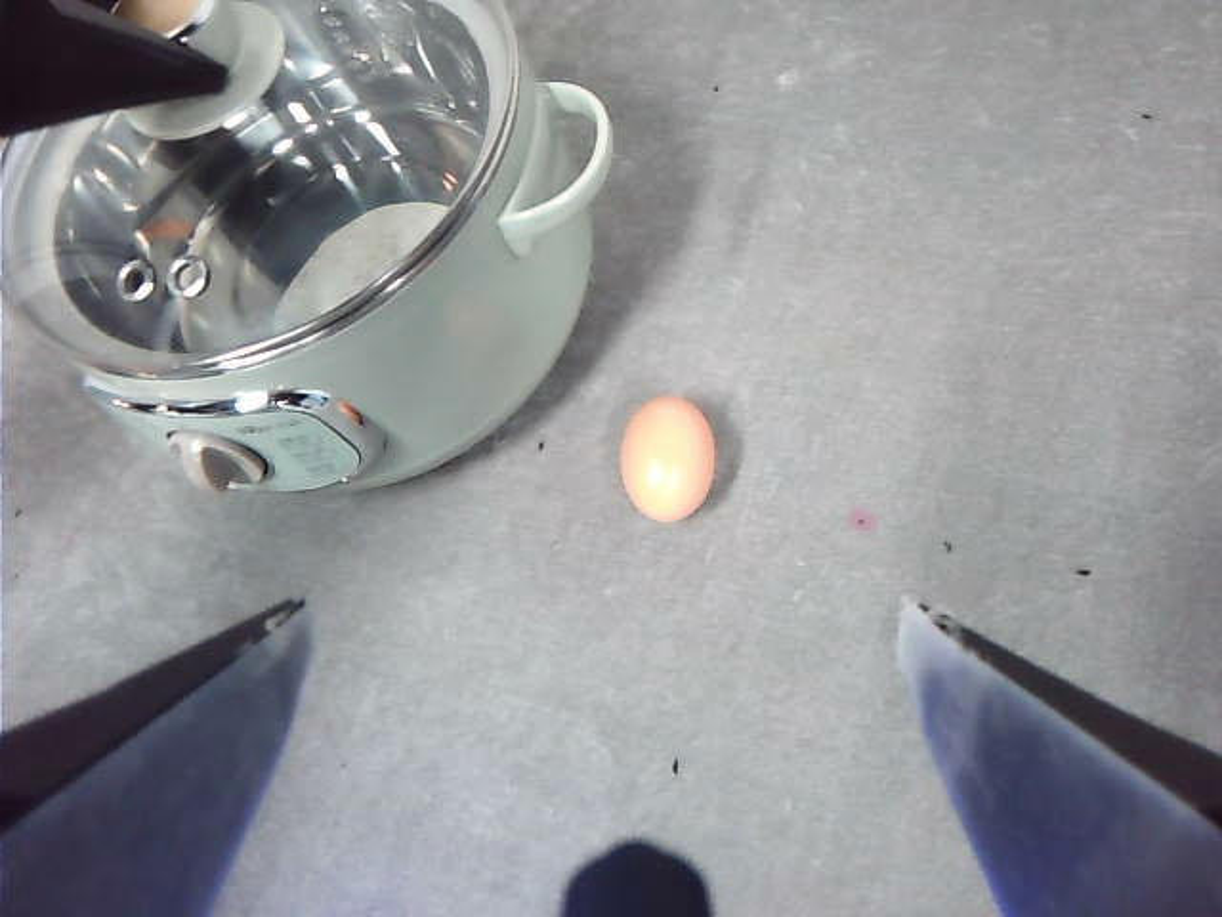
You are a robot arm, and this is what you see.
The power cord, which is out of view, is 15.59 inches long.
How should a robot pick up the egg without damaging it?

It should close its jaws slowly around the sides and use only a light grip, since the shell could crack.

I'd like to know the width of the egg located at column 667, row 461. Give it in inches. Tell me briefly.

1.7 in wide.

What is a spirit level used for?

A spirit level is used to check whether a surface is perfectly horizontal or vertical.

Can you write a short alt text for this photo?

An open gripper above a grey surface with an egg and a pale green electric cooker.

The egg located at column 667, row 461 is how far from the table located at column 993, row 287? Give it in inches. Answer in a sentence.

I'd say 7.1 in.

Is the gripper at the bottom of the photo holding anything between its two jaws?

No, its jaws are open and nothing is held between them.

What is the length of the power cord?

The power cord is 15.59 inches long.

